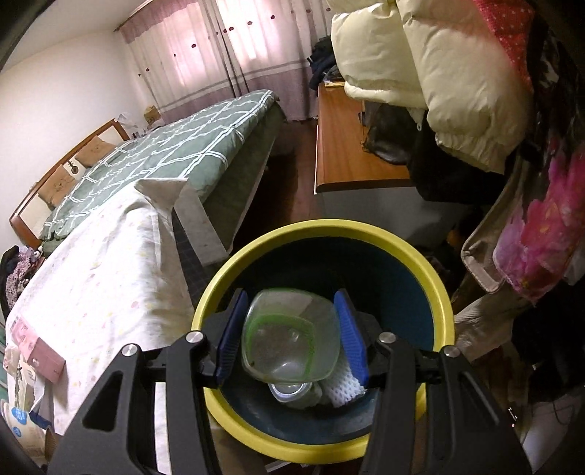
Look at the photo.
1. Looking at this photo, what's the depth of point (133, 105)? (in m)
2.281 metres
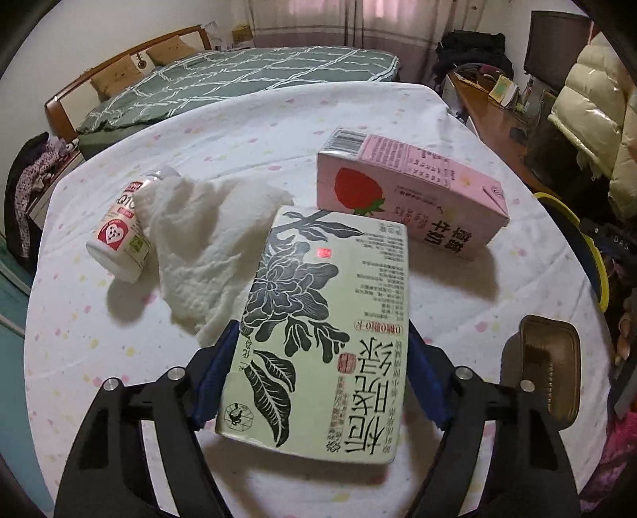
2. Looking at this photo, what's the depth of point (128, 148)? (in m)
0.217 metres
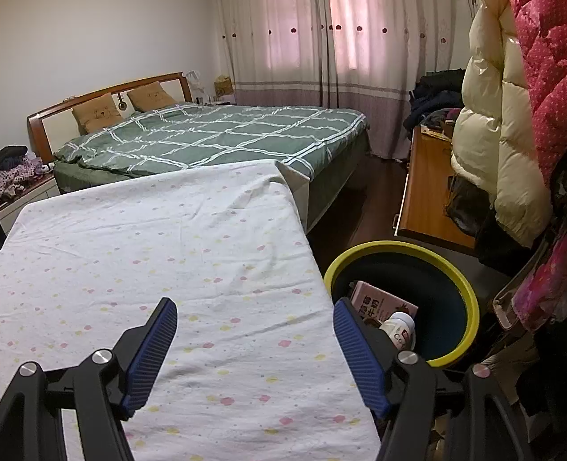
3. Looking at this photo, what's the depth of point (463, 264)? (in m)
0.636 metres
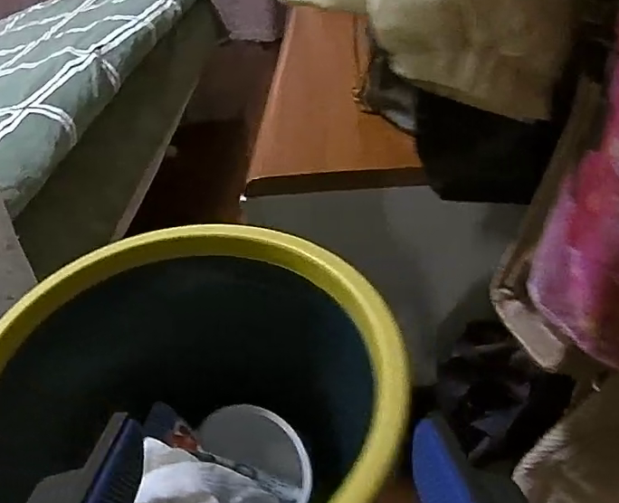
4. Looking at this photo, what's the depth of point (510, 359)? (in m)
0.676 metres
